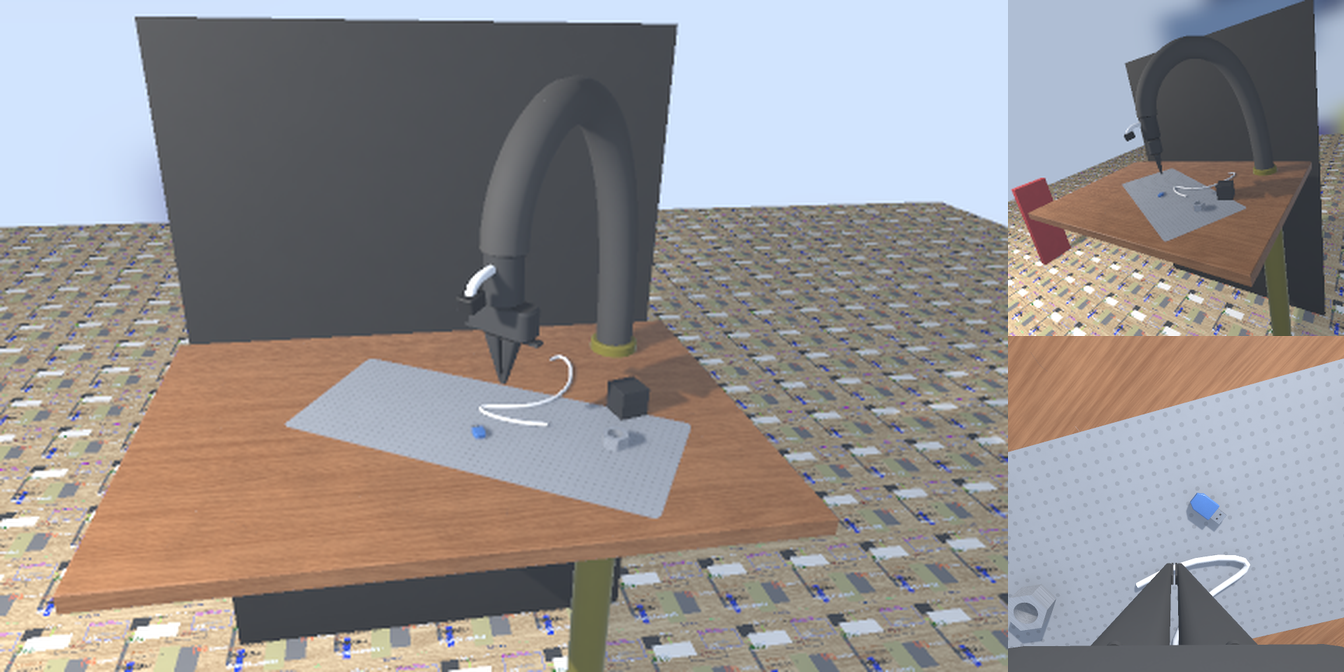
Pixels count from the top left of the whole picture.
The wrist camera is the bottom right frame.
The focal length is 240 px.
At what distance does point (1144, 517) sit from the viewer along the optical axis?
0.810 ft

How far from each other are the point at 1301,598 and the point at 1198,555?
0.126 m

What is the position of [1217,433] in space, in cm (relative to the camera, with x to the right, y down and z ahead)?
(4.0, -6.7, 22.9)

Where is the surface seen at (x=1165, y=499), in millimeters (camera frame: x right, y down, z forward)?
(-10, -5, 243)

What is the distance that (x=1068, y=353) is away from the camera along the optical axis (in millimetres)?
214

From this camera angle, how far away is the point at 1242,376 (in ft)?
0.718

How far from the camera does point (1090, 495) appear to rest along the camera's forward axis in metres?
0.242

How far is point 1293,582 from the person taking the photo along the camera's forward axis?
0.867 feet

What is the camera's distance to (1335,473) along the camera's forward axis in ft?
0.783

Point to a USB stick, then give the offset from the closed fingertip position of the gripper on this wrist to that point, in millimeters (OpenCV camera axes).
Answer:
[1207, 507], offset (32, -37, 80)

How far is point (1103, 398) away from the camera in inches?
8.74

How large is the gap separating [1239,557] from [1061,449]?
8.21 inches

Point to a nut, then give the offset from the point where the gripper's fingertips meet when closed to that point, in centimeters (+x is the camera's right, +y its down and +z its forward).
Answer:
[1028,614], offset (-15.8, 7.9, 10.5)

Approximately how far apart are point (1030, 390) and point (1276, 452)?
9.34 inches

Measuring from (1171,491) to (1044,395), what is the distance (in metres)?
0.147

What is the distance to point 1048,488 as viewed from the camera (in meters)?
0.240
